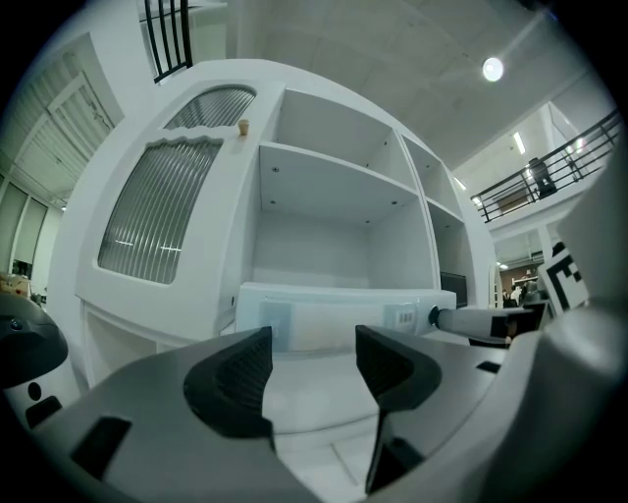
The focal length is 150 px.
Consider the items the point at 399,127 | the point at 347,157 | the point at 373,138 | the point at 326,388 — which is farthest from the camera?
the point at 399,127

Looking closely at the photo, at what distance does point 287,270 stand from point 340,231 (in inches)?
9.00

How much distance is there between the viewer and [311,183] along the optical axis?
33.1cm

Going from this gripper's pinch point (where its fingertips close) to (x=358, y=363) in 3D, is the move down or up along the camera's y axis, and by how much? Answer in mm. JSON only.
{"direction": "down", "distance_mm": 23}

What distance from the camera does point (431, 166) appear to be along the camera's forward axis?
1.694ft

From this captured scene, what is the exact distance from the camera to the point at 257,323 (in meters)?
0.096

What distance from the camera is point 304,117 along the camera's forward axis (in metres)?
0.414

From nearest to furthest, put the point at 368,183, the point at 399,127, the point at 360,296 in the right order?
the point at 360,296, the point at 368,183, the point at 399,127

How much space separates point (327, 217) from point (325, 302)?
41.4 cm

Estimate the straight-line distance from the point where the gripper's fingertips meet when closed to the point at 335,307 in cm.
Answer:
1.5

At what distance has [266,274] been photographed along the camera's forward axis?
41.6 centimetres

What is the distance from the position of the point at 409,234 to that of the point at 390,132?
41.3 centimetres

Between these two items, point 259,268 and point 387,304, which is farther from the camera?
point 259,268

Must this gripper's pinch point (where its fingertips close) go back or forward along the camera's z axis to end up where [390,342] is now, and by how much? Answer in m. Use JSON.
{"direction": "back", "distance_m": 0.046}

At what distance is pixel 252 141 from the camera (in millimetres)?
213

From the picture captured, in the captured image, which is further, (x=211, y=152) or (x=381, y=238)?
(x=381, y=238)

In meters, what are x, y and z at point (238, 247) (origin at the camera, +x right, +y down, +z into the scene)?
(-0.122, -0.010, 0.228)

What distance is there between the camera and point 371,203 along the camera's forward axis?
15.30 inches

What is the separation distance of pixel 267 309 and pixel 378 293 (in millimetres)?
89

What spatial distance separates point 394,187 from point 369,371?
37.1 centimetres

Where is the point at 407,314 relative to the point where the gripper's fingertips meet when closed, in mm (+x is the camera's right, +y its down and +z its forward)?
(80, 4, 10)

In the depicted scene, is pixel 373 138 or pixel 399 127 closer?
pixel 373 138

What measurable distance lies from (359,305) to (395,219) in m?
0.388

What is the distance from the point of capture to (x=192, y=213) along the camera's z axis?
159mm

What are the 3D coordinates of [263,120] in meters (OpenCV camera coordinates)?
(-0.102, -0.271, 0.233)

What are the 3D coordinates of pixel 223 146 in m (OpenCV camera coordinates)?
(-0.150, -0.178, 0.193)

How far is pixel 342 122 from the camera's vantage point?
0.424m
